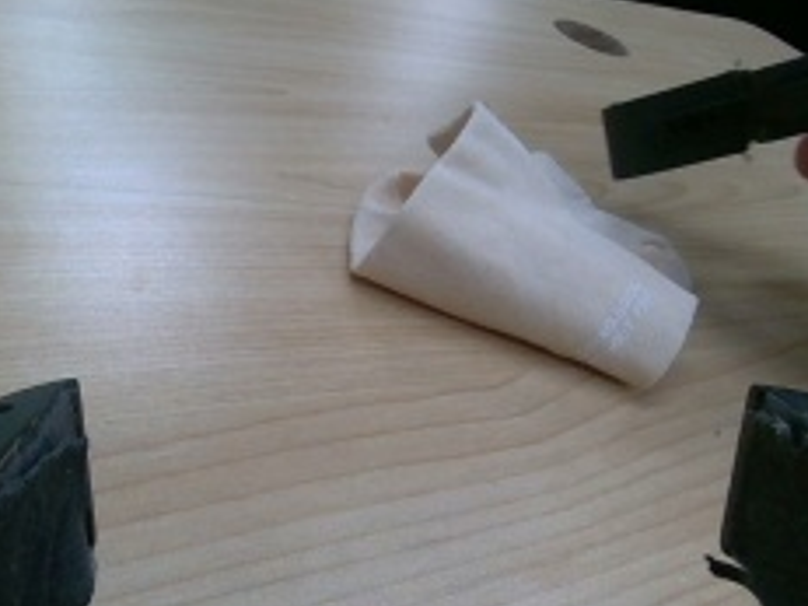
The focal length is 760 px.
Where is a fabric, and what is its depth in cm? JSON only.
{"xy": [484, 236], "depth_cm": 19.3}
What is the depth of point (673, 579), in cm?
16.2
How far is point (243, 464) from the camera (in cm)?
15.1
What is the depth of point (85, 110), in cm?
23.3
